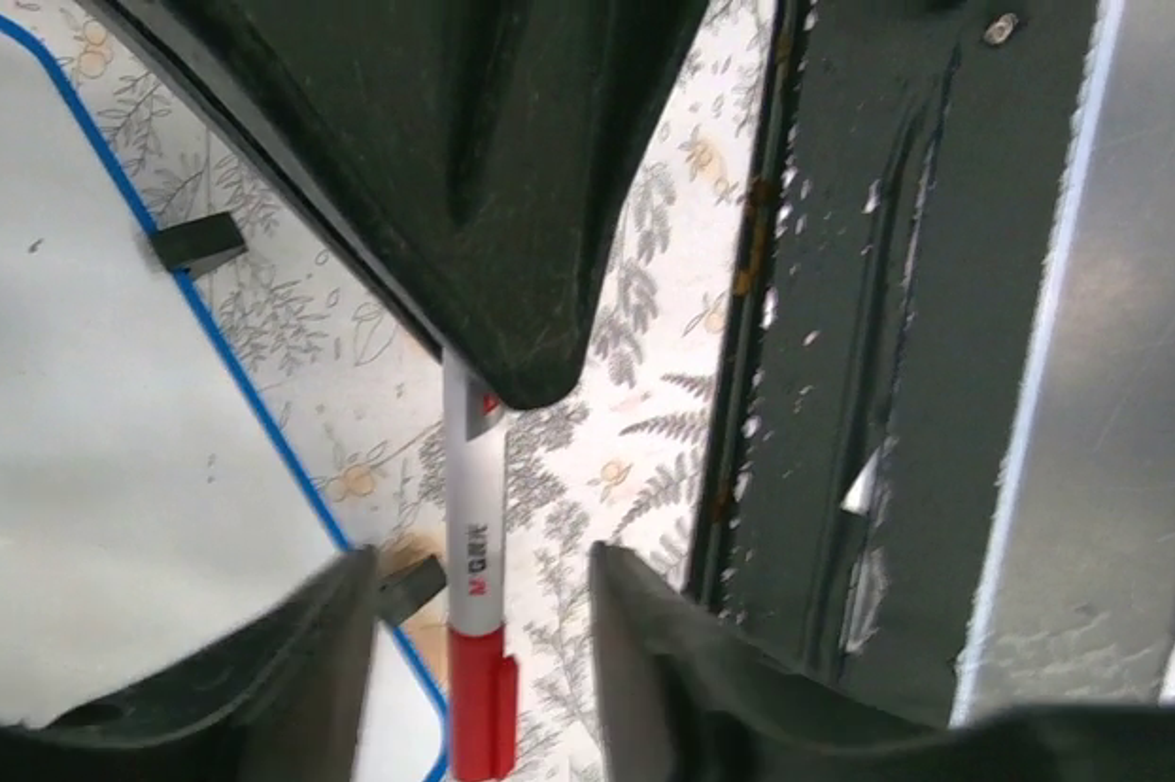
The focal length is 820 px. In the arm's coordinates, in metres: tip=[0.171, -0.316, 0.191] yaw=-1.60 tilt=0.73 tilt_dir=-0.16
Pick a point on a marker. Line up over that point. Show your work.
Marker: at (484, 679)
Spot straight below the gripper: (490, 564)
Error right in the image ≈ -0.001 m
Error up in the image ≈ -0.020 m
Image right, in the arm's axes = (cos(yaw), sin(yaw)) = (cos(-1.60), sin(-1.60)) = (-0.029, -1.000)
Image up, in the arm's axes = (-sin(yaw), cos(yaw)) = (1.000, -0.029)
Move = error right × image right + error up × image up = -0.001 × (-0.029, -1.000) + (-0.020) × (1.000, -0.029) = (-0.020, 0.002) m
Target = tip + move = (0.171, -0.316) + (-0.020, 0.002) = (0.151, -0.314) m
Distance to move = √((-0.020)² + 0.002²) = 0.02010 m
Lined up to begin with (within 0.02 m)? 0.02010 ≥ 0.02, so no
